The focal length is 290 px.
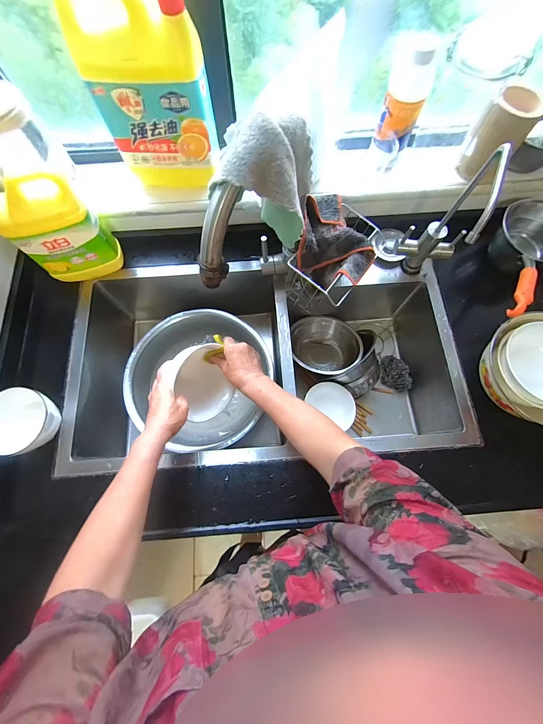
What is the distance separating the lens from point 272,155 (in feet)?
0.916

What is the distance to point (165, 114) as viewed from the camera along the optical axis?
1.538 feet

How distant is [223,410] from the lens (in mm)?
602

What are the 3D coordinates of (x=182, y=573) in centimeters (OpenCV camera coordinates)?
(-34.0, 80.6, 111.1)

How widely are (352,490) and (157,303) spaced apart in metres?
0.722

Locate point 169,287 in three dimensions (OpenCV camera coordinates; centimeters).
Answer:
(-29.0, -21.0, 82.6)

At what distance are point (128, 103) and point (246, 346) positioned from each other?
420mm

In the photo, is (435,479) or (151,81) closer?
(151,81)

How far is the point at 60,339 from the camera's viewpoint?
0.728m

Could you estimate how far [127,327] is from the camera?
785 mm

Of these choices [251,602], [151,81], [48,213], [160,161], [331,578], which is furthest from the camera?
[160,161]

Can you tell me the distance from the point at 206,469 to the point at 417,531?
35.9cm

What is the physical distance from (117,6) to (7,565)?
1.072 m

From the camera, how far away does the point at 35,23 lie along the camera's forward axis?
1.663ft

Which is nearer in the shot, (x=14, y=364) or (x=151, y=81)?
(x=151, y=81)

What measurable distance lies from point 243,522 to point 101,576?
9.00 inches

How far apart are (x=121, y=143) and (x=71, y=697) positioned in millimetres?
707

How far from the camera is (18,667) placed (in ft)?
0.780

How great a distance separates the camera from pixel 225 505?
506 mm

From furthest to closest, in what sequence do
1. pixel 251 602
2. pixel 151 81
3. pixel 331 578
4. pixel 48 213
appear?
pixel 48 213 → pixel 151 81 → pixel 251 602 → pixel 331 578

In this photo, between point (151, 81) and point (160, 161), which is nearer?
point (151, 81)

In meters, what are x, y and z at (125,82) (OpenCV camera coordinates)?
(-0.214, -0.408, 0.426)

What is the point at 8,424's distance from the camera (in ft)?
1.610
